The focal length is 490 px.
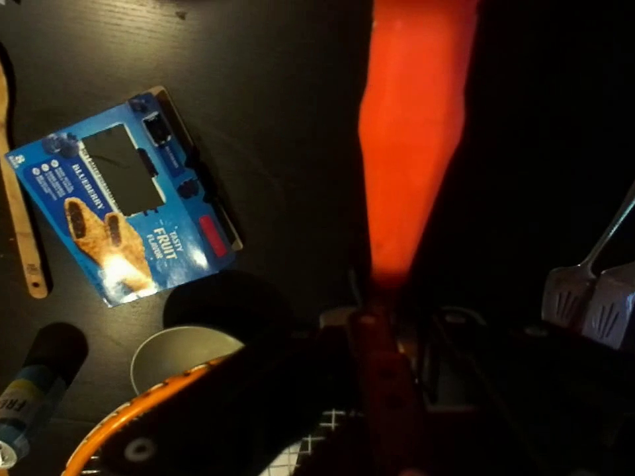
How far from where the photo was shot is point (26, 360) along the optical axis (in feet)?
2.130

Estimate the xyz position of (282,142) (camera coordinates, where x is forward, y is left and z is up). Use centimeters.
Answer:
(50.7, 3.7, 10.0)

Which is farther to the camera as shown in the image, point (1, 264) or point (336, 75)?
point (1, 264)

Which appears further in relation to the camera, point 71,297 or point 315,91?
point 71,297

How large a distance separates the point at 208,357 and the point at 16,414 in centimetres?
23.7

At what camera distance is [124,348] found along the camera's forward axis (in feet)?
2.100

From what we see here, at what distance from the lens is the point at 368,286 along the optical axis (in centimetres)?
15.2

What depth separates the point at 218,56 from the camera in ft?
1.535

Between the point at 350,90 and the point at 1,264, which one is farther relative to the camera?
the point at 1,264

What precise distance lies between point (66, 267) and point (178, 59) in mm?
292

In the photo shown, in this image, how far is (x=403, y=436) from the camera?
0.077 meters

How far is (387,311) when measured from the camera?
0.137 metres

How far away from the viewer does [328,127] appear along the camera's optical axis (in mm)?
500

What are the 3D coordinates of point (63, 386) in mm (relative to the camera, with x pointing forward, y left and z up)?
(655, 351, -205)

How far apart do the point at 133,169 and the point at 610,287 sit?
0.551 meters

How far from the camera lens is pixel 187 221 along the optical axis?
0.503m

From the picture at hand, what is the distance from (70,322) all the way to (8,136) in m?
0.248

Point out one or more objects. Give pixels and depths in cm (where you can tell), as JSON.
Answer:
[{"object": "blue box", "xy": [130, 198], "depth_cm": 48.9}, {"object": "red handle", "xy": [415, 112]}]
